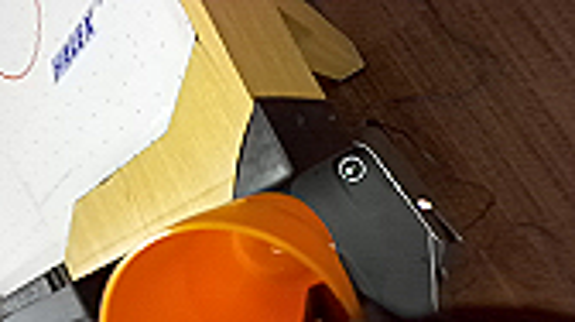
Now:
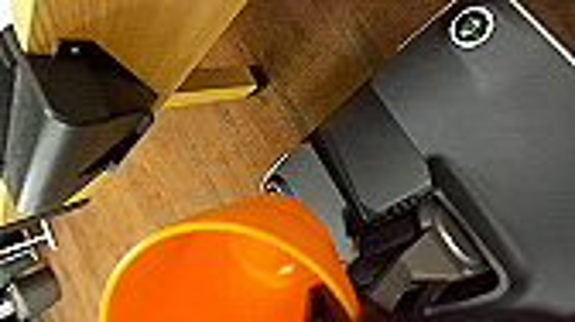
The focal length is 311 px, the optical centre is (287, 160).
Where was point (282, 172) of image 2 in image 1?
hidden
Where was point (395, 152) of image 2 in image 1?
hidden
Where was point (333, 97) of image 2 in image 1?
hidden
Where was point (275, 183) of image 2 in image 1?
hidden
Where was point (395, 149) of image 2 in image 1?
hidden
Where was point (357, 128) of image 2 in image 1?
hidden
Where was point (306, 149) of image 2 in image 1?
hidden
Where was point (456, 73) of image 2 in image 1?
[347, 198]
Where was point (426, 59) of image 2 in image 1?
[327, 185]
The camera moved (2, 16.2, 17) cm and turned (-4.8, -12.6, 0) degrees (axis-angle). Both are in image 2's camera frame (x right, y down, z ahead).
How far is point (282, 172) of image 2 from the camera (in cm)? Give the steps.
In image 1: hidden, so can't triangulate
Estimated depth ≈ 78.1 cm
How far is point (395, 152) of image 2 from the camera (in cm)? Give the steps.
In image 1: hidden, so can't triangulate
Estimated depth ≈ 59.9 cm
